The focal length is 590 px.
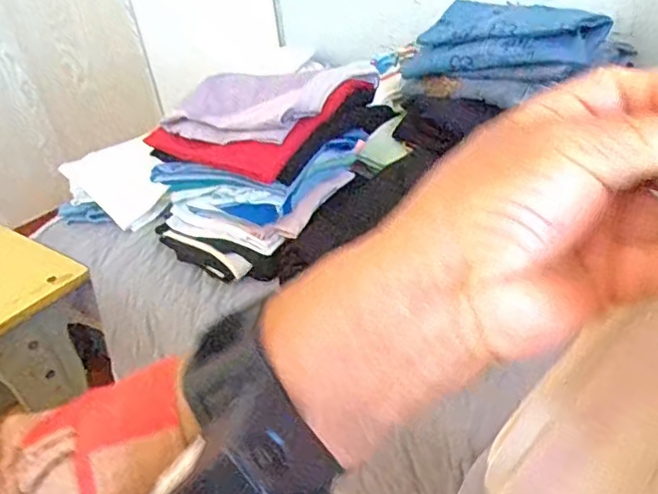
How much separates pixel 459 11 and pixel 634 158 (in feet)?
2.775

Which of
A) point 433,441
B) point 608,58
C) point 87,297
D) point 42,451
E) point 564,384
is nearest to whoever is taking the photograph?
point 42,451

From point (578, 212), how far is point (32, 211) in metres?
1.973

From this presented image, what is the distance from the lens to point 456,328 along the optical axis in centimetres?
17.3

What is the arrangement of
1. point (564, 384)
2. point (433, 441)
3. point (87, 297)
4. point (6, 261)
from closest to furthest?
point (564, 384), point (433, 441), point (87, 297), point (6, 261)

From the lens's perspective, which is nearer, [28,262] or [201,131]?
[201,131]

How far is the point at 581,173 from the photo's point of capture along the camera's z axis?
0.545 ft

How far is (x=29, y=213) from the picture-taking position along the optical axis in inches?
73.13

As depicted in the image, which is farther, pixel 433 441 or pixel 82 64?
pixel 82 64

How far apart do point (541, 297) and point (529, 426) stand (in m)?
0.133

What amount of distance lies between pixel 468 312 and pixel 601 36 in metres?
0.828

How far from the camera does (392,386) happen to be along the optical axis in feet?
0.594

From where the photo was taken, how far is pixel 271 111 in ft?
2.356

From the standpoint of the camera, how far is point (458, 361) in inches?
6.98

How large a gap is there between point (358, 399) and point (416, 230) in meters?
0.056

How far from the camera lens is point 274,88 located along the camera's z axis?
0.780m

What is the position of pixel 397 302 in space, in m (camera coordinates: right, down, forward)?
(0.020, 0.016, 0.175)

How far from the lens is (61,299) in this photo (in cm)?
90.5

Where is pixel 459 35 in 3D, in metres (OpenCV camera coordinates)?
(0.188, -0.304, 0.844)

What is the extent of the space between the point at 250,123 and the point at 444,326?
59.2cm

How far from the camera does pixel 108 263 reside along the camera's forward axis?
0.915 metres

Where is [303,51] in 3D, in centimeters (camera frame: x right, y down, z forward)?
(-6.0, -46.0, 140.4)
